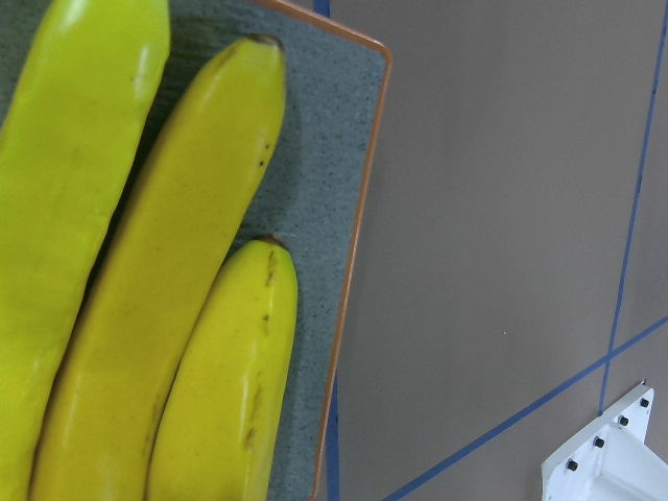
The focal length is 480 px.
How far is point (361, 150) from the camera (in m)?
0.20
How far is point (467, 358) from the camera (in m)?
0.40
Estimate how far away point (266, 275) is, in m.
0.18
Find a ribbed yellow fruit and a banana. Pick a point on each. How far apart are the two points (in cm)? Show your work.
Ribbed yellow fruit: pixel (219, 425), depth ≈ 16.9 cm
Banana: pixel (200, 176), depth ≈ 15.6 cm
Gap across the image ≈ 8.5 cm
Depth gap = 16.9 − 15.6 = 1.3 cm
Total distance = √(gap across the image² + depth gap²) = √(8.5² + 1.3²) = 8.6 cm
